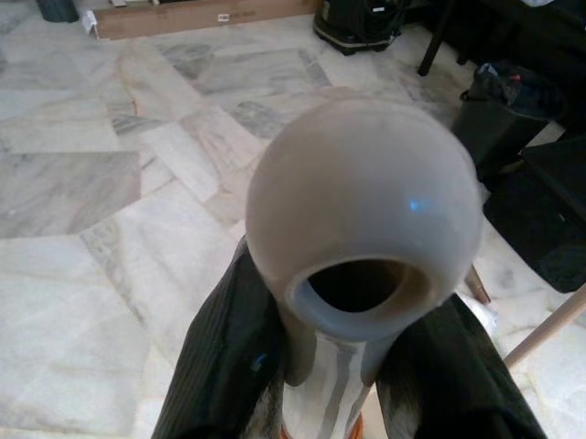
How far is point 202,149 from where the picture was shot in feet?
3.949

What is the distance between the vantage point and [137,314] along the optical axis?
86.9cm

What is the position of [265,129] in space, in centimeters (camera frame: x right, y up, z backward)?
(-12.0, 31.3, -130.1)

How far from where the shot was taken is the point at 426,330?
68 mm

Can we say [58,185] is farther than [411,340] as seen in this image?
Yes

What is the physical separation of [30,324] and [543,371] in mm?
1202

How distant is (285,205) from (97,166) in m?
1.214

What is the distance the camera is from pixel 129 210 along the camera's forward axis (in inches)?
40.54

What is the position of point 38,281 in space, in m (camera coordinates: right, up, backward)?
(-0.623, -0.149, -0.884)

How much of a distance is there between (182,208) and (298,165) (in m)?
1.048

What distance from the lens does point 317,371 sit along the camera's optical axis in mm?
72

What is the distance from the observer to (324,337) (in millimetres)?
62

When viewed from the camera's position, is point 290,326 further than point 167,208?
No

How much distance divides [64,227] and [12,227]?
12.4 centimetres

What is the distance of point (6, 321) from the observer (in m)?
0.825

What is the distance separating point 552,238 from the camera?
3.389 feet

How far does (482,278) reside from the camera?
105.0cm

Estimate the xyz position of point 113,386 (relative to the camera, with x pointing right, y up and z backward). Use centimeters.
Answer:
(-38.9, -35.2, -77.6)

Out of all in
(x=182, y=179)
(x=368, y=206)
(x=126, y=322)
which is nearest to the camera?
(x=368, y=206)

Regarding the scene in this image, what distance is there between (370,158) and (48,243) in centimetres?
110.0

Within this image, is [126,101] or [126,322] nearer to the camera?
[126,322]

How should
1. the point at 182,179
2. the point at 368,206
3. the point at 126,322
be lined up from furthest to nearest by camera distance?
the point at 182,179, the point at 126,322, the point at 368,206

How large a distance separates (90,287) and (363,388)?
3.184 feet
